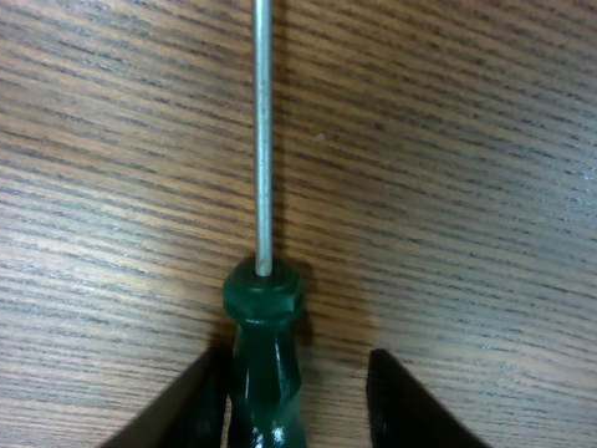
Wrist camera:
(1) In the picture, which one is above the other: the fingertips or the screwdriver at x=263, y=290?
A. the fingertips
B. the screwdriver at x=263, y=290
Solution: B. the screwdriver at x=263, y=290
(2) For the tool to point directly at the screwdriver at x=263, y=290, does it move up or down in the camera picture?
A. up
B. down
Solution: A. up
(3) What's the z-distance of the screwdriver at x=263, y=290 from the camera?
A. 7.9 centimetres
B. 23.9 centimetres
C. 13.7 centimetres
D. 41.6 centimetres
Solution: A. 7.9 centimetres
